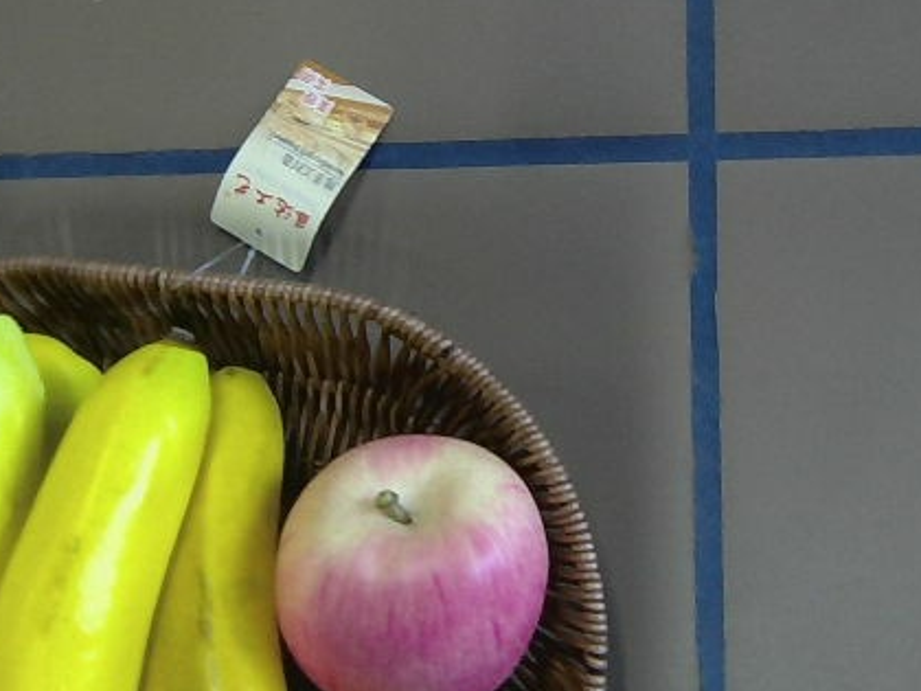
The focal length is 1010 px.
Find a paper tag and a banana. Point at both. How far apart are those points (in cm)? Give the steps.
Paper tag: pixel (299, 156), depth ≈ 38.2 cm
Banana: pixel (80, 588), depth ≈ 27.3 cm
Offset in the image plane ≈ 12.6 cm
Depth offset = 38.2 − 27.3 = 10.9 cm
Distance = √(offset in the image plane² + depth offset²) = √(12.6² + 10.9²) = 16.7 cm
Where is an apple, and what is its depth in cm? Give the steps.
Pixel: (411, 547)
Edge pixels: (277, 579), (547, 579)
Apparent span = 547 − 277 = 270 px
Actual span ≈ 7.9 cm
Distance from the camera = focal length × actual span / apparent span = 1010 × 7.9 / 270 = 29.6 cm
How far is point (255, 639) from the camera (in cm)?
29.5
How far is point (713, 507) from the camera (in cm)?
36.2
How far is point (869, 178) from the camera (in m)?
0.362
